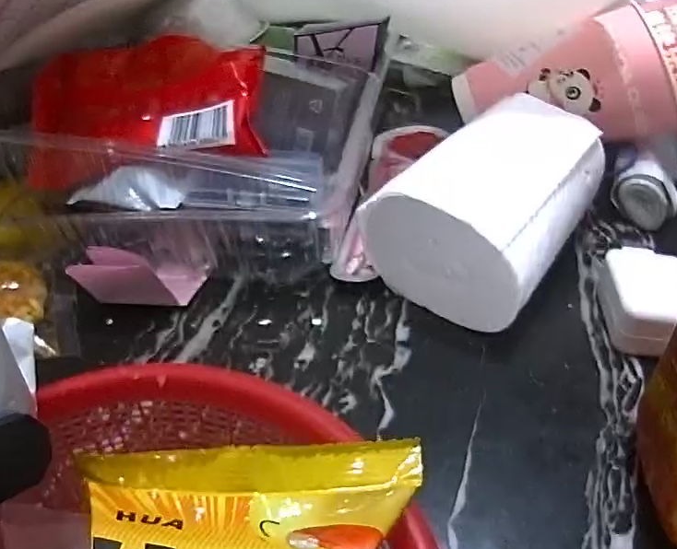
Input: Is the distance from the camera to the surface at (173, 287) smaller than the distance from the camera to the surface at (512, 189)?
Output: nope
Input: In terms of distance from the camera, does the surface at (594, 238) exceed the surface at (453, 342)?
Output: yep
Input: How far into the scene is the surface at (406, 192), counting from the camera in inches? A rough figure will do.
Output: ~9 inches
Input: Give the depth of the surface at (609, 189) relative to the camera. Use inches. A rough figure will do.
Output: ~13 inches
Input: Let me know the depth of the surface at (239, 87). Use inches. A rough figure will do.
Output: ~11 inches
